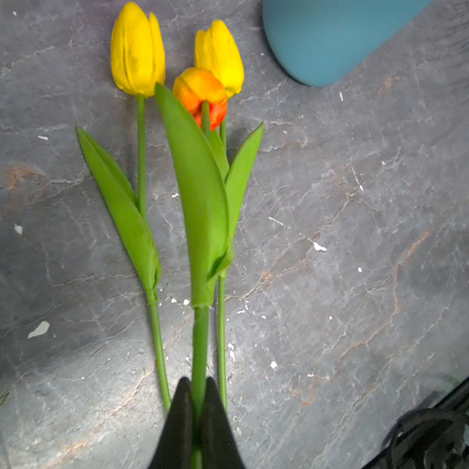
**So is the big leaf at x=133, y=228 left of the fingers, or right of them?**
left

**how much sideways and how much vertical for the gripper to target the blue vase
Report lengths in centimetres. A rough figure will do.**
right 9, then up 13

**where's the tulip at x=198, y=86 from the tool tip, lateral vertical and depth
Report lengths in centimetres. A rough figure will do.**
right 0, then up 9, then forward 11

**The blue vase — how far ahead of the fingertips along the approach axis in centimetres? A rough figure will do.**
18

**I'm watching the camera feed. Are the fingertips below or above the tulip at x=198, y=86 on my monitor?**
below

